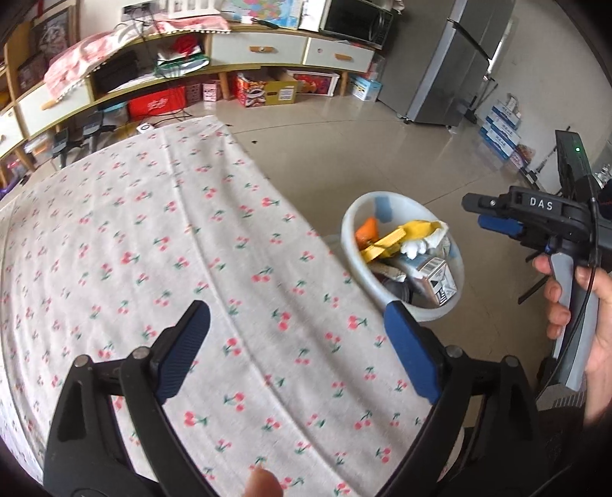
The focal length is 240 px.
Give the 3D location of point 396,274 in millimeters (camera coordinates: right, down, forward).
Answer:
(113, 39, 247)

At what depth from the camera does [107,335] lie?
0.451 feet

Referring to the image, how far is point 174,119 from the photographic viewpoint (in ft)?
2.768

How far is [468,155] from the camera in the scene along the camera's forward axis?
1.340 meters

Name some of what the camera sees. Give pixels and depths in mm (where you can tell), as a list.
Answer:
- white round bin (354,249): 243 mm
- cherry-print tablecloth (153,229): 200 mm
- grey fridge (451,65)
- yellow wrapper (406,234): 250 mm

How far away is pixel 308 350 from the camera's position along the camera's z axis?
0.170m

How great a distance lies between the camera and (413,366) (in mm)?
74

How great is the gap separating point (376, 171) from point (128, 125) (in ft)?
3.681

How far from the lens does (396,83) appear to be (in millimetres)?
1185

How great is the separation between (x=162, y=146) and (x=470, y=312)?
0.903m

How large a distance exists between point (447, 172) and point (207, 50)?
1.328 meters

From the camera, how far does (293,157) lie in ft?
2.667

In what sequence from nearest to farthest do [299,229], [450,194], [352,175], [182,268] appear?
[182,268]
[299,229]
[352,175]
[450,194]

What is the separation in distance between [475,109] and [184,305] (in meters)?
3.802

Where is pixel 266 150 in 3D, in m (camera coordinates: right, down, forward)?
(-0.107, -0.325, 0.807)

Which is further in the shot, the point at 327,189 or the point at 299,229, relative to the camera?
the point at 327,189

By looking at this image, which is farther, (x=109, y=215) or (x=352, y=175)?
(x=352, y=175)

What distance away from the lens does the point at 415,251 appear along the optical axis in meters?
0.268
